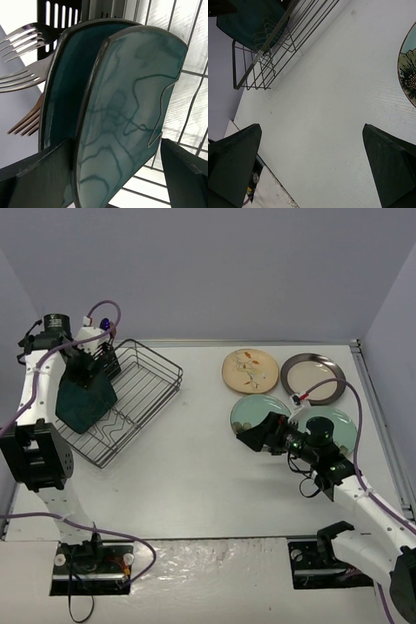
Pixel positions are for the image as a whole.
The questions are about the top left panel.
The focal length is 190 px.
In the left-right direction, how far is the cutlery holder at 63,12 from the fingers (inches)? Reply in plain English.
=> 2.3 inches to the left to line up with the cutlery holder at 63,12.
How much does the wrist need to advance for the fingertips to be even with the cutlery holder at 63,12 (inches)? Tell me briefly.
=> 5.1 inches more.
